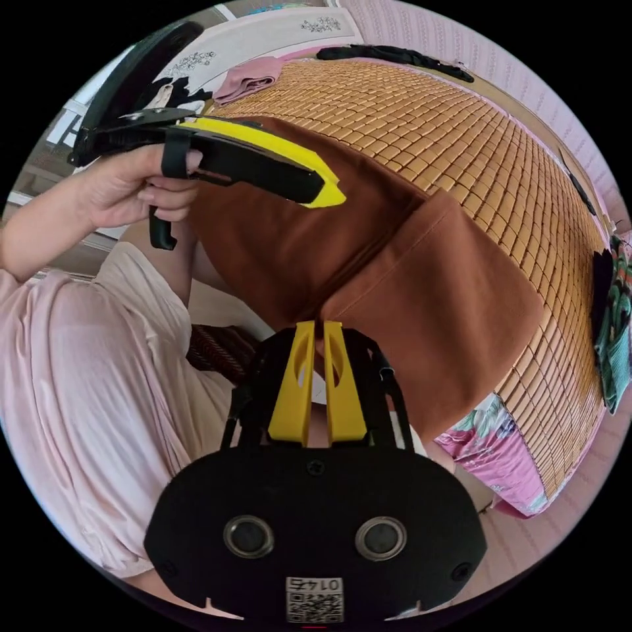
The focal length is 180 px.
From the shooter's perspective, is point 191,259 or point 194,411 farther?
point 191,259

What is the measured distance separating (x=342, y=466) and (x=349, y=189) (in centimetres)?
23.2

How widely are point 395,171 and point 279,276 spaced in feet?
0.655

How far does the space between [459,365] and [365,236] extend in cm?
15.0

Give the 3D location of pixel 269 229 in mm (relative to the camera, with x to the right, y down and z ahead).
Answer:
(-55, -109, 193)

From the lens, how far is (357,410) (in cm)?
6.6

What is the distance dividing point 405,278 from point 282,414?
0.444ft

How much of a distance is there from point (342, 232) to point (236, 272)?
136 mm

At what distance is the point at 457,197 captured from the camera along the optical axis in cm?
15.5

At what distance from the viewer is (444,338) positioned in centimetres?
13.6

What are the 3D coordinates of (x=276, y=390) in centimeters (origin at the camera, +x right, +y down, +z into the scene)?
(-1.7, 2.8, 7.4)

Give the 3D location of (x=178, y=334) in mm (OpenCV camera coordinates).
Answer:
(-209, 15, 232)

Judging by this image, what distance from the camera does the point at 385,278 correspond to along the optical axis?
144 mm

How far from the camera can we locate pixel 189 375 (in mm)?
184

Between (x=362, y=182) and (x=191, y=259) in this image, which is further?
(x=191, y=259)

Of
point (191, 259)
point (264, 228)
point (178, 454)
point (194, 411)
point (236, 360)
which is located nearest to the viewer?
point (178, 454)

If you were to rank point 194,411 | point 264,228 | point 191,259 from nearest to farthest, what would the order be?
1. point 194,411
2. point 264,228
3. point 191,259

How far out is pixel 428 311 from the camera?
0.138 meters

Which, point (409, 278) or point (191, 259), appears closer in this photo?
point (409, 278)

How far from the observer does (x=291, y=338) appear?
10.2cm

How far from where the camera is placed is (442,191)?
4.58 inches

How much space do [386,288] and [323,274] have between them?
0.205 feet

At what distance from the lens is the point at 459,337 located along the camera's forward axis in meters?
0.131
